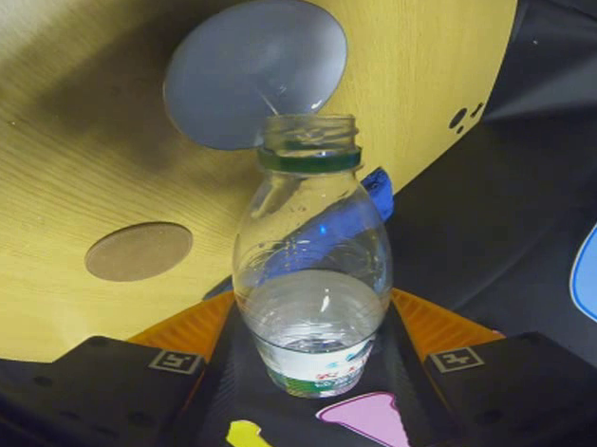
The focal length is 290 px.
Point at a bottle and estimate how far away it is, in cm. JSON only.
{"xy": [312, 245], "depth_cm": 9.7}
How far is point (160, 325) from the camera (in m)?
0.09
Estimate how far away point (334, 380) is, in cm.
11.3
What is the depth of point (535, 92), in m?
0.43
